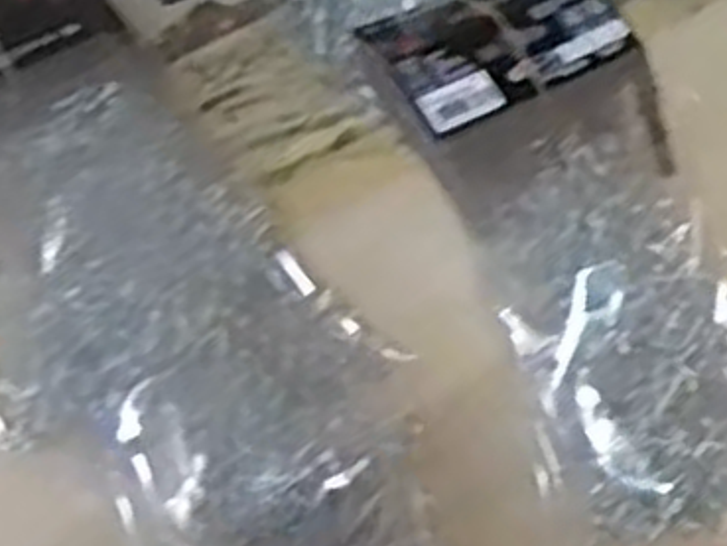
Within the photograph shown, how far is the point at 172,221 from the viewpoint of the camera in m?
0.52

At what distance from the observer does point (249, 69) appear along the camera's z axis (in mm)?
625

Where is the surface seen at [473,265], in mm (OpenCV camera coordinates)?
(46, -3, 544)

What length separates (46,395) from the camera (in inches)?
19.51

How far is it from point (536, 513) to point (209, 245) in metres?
0.16

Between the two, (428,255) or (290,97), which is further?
(290,97)

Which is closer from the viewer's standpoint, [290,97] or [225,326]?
[225,326]

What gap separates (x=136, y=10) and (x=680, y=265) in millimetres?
297

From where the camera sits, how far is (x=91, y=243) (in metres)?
0.52

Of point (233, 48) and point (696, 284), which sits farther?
point (233, 48)

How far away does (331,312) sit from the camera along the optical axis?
514 mm

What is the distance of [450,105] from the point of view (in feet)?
1.67

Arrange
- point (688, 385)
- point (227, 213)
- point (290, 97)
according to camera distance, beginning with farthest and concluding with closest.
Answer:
point (290, 97) > point (227, 213) > point (688, 385)

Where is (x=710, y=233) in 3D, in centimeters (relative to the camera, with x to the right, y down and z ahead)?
(13.8, -1.6, 51.0)

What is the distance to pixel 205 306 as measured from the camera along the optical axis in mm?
507

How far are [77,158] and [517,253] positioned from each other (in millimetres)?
175

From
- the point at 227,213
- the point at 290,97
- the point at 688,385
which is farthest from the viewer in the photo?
the point at 290,97

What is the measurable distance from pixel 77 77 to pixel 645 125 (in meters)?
0.23

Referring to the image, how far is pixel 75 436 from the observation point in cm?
49.6

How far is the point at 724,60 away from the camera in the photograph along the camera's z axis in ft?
1.95

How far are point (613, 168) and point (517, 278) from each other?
0.216 feet

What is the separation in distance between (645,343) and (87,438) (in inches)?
8.10

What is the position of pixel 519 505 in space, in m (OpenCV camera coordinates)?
(0.056, 0.084, 0.471)
